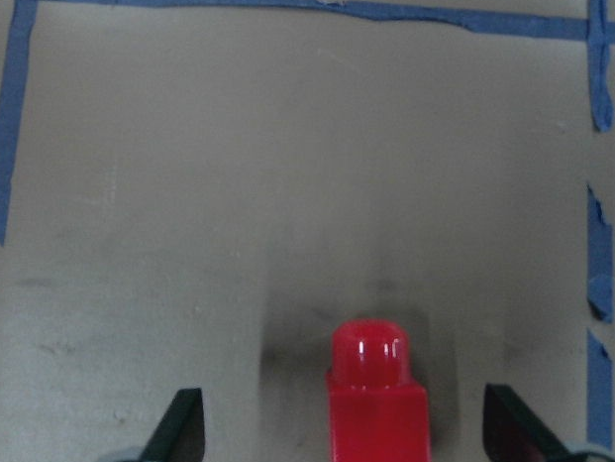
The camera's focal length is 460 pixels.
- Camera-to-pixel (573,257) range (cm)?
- Pixel (573,257) appears at a camera distance of 18 centimetres.
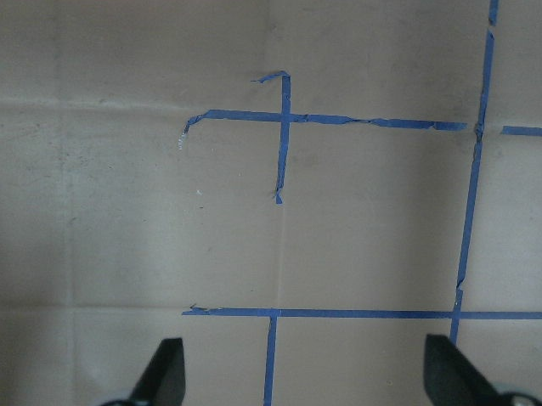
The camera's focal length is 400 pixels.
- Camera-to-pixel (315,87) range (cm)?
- Pixel (315,87) appears at a camera distance of 46 centimetres.
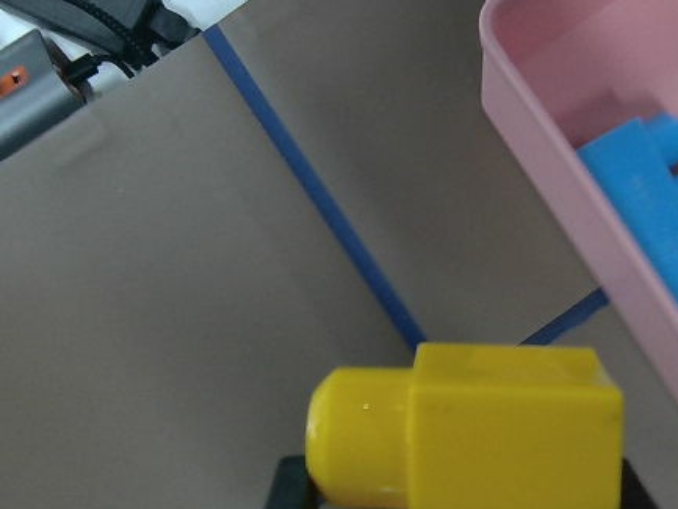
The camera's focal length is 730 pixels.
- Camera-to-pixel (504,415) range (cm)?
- Pixel (504,415) appears at a camera distance of 13 centimetres.
